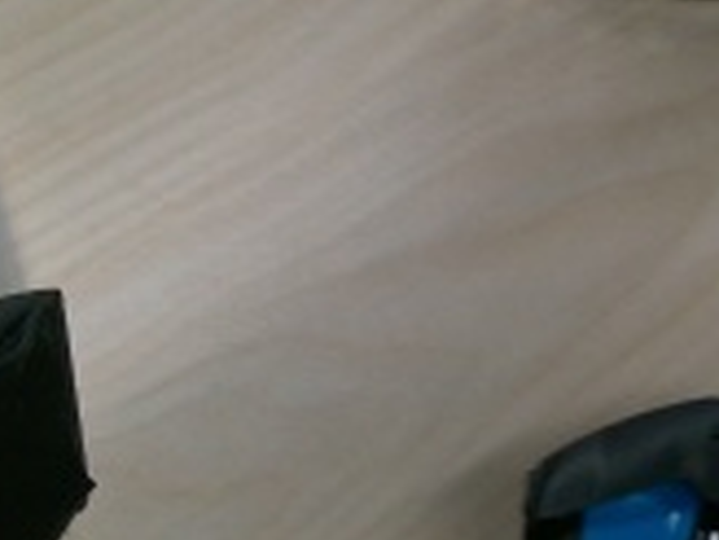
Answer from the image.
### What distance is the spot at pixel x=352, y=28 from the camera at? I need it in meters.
~0.193 meters

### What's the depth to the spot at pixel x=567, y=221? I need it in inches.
~6.8 inches

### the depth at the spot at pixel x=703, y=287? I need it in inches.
~6.5 inches

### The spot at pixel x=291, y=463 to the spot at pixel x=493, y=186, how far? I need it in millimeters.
~62 millimeters

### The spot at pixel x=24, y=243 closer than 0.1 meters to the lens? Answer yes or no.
No

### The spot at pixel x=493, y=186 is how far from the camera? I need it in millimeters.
~178 millimeters

